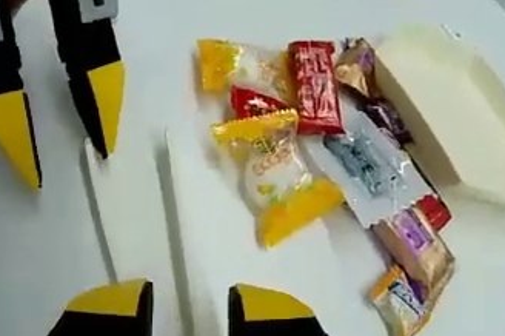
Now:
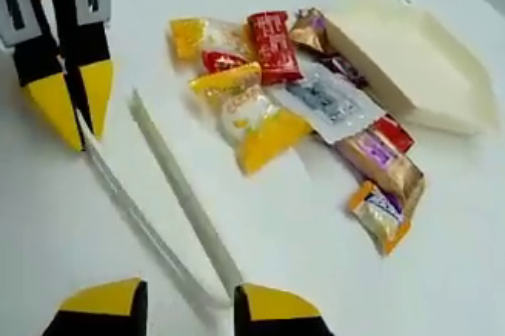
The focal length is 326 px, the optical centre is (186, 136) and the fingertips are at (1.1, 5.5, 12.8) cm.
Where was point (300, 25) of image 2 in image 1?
[347, 60]
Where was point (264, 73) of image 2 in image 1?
[300, 123]
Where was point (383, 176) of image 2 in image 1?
[414, 263]
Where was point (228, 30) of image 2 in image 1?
[265, 60]
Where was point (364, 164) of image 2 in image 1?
[396, 246]
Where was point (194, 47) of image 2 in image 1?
[223, 79]
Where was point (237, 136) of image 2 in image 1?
[260, 203]
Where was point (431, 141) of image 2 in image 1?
[468, 212]
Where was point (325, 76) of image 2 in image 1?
[369, 131]
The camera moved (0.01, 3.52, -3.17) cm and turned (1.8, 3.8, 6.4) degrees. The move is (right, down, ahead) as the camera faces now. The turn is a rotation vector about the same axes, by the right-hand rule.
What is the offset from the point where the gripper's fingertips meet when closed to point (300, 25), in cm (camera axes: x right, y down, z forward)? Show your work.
Same point in image 1: (347, 60)
Lens distortion: noticeable, but triangulation still works here
Corrected for the turn = (347, 60) rotated by (-1.8, -3.8, -6.4) degrees = (311, 57)
Parallax in y = 57 - 25 = 32 px
Pixels from centre = 57 - 136 = -79 px
Depth = (focal length * move down - pixels from centre * move ahead) / parallax = (326 * 3.52 - (-79) * (-3.17)) / 32 = (1147.52 - 250.43) / 32 = 897.09 / 32 = 28.0 cm
Right of the camera: about 10.8 cm
Down from the camera: about -10.4 cm
From the fingertips = (right, down, depth) - fingertips = (10.8, -10.4, 28.0) - (1.1, 5.5, 12.8) = (9.7, -15.9, 15.2) cm
Between the fingers? no
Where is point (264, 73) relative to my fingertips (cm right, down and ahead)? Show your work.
Same point in image 1: (300, 123)
Lens distortion: small
Corrected for the turn = (300, 123) rotated by (-1.8, -3.8, -6.4) degrees = (275, 122)
Parallax in y = 122 - 73 = 49 px
Pixels from centre = 122 - 136 = -14 px
Depth = (focal length * move down - pixels from centre * move ahead) / parallax = (326 * 3.52 - (-14) * (-3.17)) / 49 = (1147.52 - 44.38) / 49 = 1103.14 / 49 = 22.5 cm
Right of the camera: about 5.6 cm
Down from the camera: about -4.5 cm
From the fingertips = (right, down, depth) - fingertips = (5.6, -4.5, 22.5) - (1.1, 5.5, 12.8) = (4.5, -10.0, 9.7) cm
Between the fingers? no
